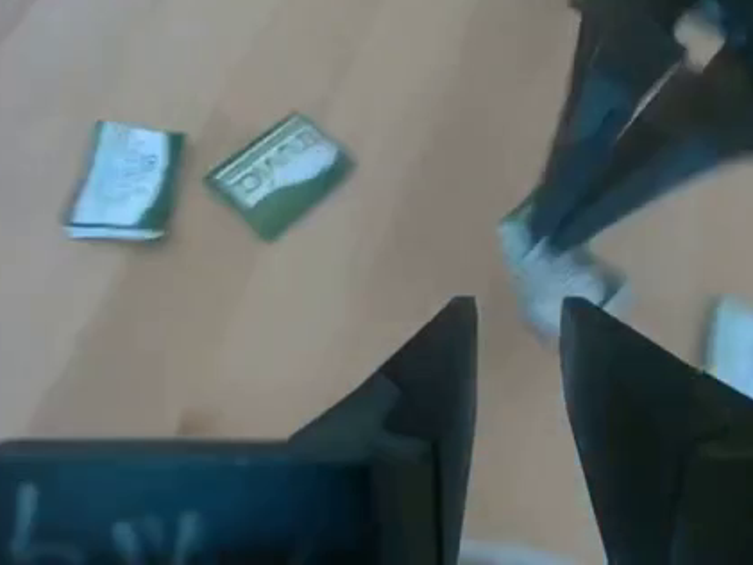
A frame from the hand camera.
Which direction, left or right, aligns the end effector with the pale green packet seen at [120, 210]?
left
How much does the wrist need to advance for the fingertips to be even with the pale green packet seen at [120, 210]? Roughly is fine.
approx. 13 cm
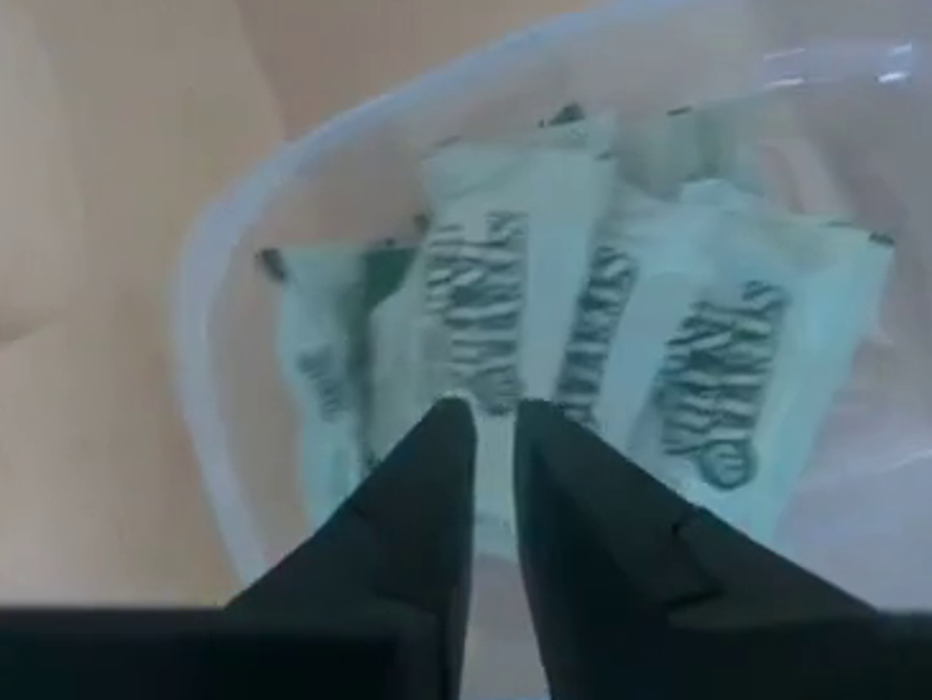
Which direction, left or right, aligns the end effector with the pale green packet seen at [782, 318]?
right
